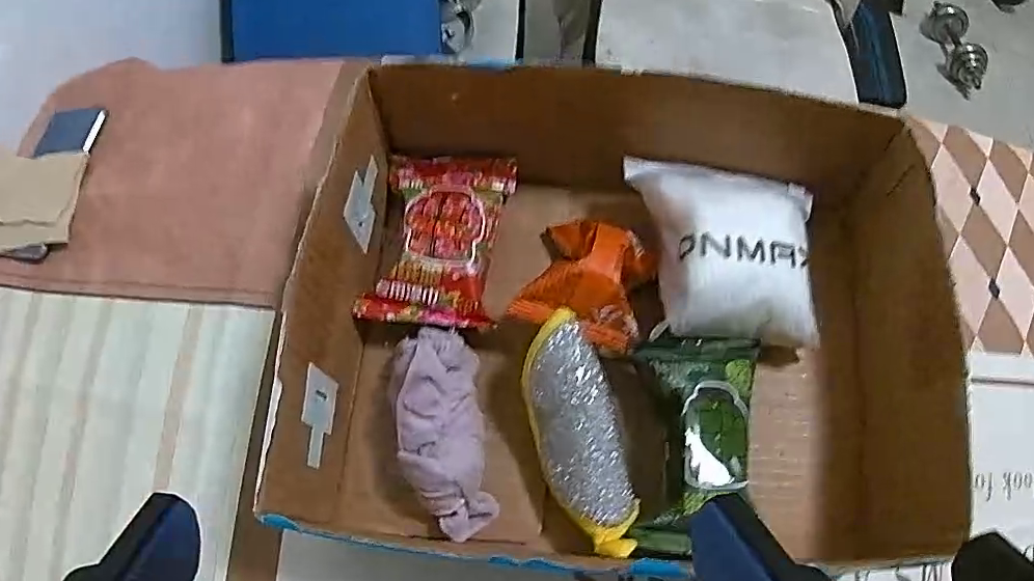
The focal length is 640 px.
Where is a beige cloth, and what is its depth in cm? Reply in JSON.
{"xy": [22, 209], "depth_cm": 45.0}
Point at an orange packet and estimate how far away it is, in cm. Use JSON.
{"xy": [590, 271], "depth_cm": 33.0}
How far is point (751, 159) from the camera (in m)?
0.352
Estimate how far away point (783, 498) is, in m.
0.323
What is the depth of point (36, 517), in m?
0.375
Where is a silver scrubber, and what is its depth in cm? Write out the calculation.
Pixel: (578, 427)
Edges: (549, 319), (610, 557)
Size in the image = √((610 - 549)² + (557 - 319)²) = 246 px
Actual size ≈ 12.4 cm
Depth = focal length · actual size / size in the image = 640 · 12.4 / 246 = 32.3 cm
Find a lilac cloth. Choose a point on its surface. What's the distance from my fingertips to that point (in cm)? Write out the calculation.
Where the fingertips would meet: at (443, 480), depth ≈ 13.1 cm
Lilac cloth: at (443, 431), depth ≈ 31.8 cm
Ahead = object depth - fingertip depth = 31.8 - 13.1 = 18.7 cm
Right of the fingertips ≈ 0.0 cm
Down from the fingertips ≈ 2.4 cm
Distance = √(ahead² + right² + down²) = √(18.7² + 0.0² + 2.4²) = 18.9 cm
